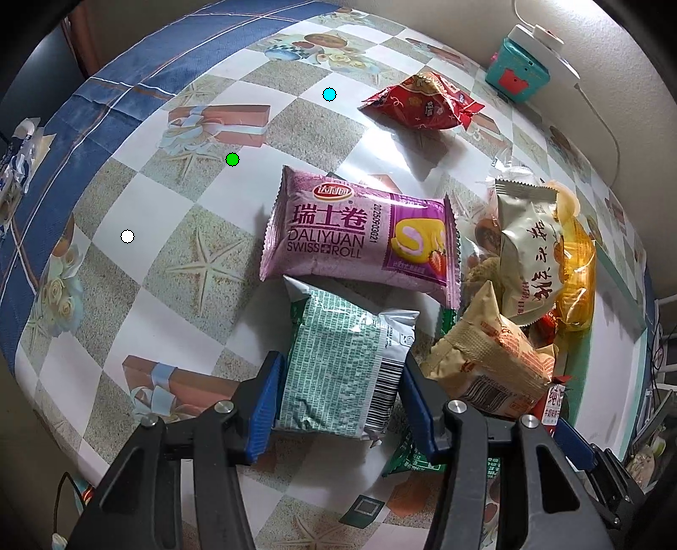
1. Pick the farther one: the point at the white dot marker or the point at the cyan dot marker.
Between the point at the cyan dot marker and the point at the white dot marker, the one that lies farther from the camera is the point at the cyan dot marker.
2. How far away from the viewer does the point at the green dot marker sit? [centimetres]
By my estimate, the point at the green dot marker is 15.0 cm from the camera.
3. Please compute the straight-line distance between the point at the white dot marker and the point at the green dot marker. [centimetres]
A straight line from the point at the white dot marker to the point at the green dot marker would be 8.9 cm long.
